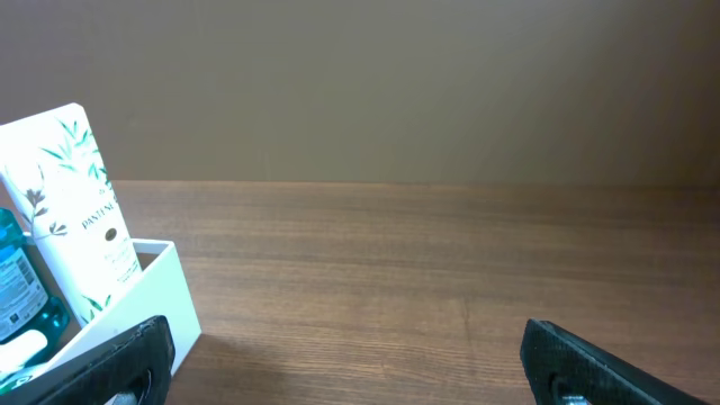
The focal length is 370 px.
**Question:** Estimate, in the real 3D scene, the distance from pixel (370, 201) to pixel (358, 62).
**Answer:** 20.8 cm

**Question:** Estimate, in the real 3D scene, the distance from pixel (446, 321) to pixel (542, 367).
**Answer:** 27.7 cm

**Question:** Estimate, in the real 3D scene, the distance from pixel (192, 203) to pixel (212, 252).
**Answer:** 15.9 cm

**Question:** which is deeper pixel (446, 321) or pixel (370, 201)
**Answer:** pixel (370, 201)

